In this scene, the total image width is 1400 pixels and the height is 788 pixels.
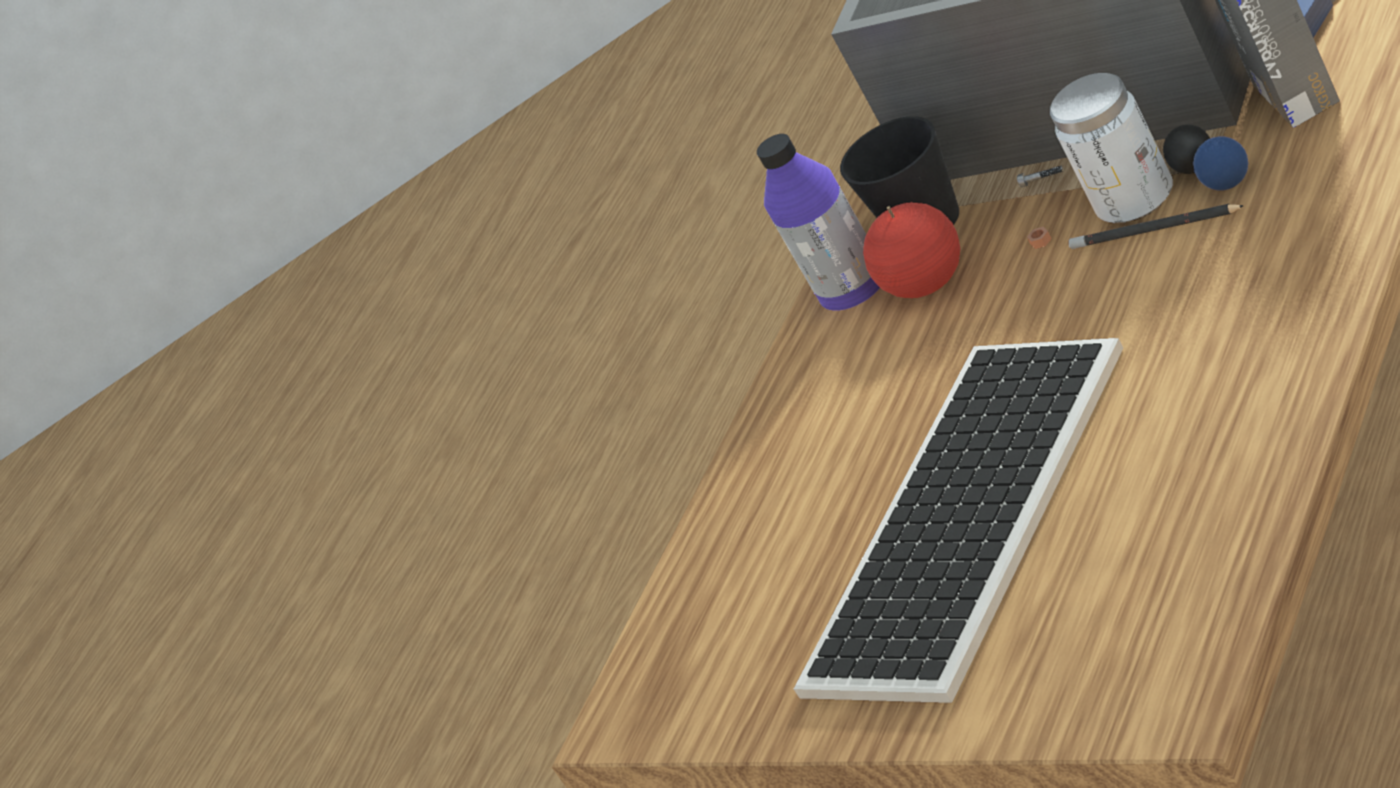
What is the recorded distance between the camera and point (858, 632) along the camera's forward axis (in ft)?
6.972

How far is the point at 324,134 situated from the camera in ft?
16.051

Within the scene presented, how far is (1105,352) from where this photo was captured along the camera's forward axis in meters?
2.241

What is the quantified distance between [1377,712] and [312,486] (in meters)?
1.851

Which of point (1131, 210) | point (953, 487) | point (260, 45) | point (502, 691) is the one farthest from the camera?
point (260, 45)

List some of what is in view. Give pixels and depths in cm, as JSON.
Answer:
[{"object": "ball", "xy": [1220, 163], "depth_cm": 232.1}]

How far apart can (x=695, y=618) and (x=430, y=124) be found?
2808 millimetres

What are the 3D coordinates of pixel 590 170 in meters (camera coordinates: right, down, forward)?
(-0.175, -0.357, 4.713)

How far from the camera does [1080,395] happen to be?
2.216m

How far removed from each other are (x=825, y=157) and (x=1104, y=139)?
2.092 metres

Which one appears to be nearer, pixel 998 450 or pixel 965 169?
pixel 998 450

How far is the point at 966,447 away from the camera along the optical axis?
2232 millimetres

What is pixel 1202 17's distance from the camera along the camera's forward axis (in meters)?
2.378

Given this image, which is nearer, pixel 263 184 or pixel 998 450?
pixel 998 450

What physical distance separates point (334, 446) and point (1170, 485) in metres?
2.492

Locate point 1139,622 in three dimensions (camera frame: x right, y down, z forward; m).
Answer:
(0.301, 0.156, 2.021)

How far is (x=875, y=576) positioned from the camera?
2.164 m

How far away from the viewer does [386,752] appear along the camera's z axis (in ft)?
12.488
